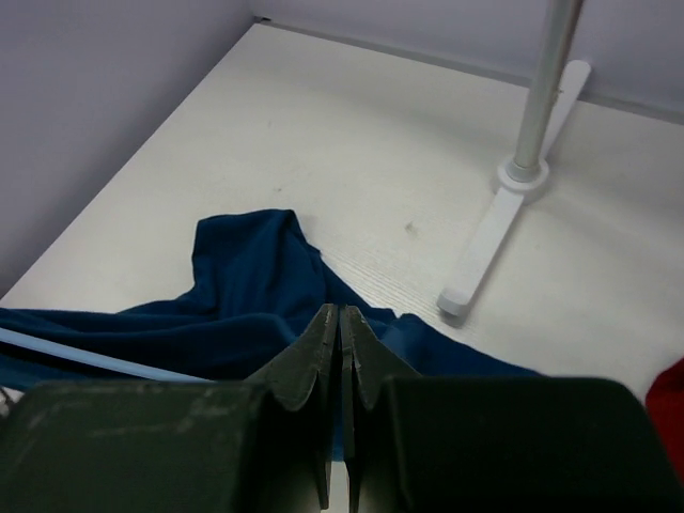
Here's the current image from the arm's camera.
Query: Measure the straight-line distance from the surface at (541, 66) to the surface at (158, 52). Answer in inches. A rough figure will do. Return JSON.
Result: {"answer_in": 24}
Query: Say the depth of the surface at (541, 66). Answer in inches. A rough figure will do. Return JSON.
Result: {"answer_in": 14}
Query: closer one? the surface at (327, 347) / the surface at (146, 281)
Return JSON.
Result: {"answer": "surface at (327, 347)"}
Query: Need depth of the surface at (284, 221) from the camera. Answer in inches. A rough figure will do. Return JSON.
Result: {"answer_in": 20}
